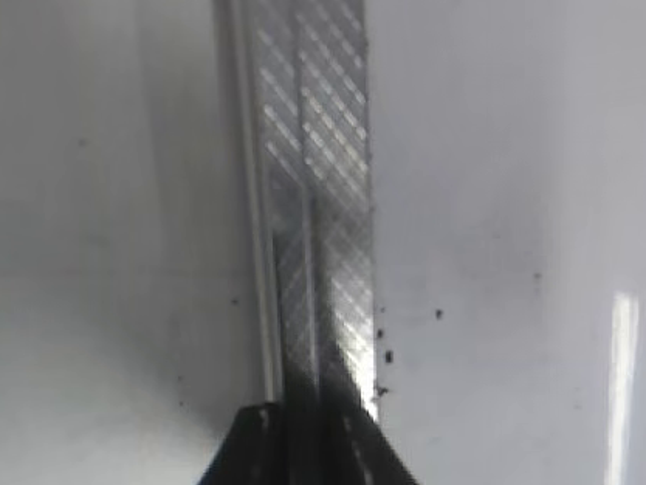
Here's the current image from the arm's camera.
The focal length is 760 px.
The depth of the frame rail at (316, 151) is 11.0 centimetres.
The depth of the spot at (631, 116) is 12.9 centimetres.
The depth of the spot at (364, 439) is 10.5 centimetres.
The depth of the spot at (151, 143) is 11.0 centimetres.
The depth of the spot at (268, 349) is 11.9 centimetres.
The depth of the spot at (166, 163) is 11.2 centimetres.
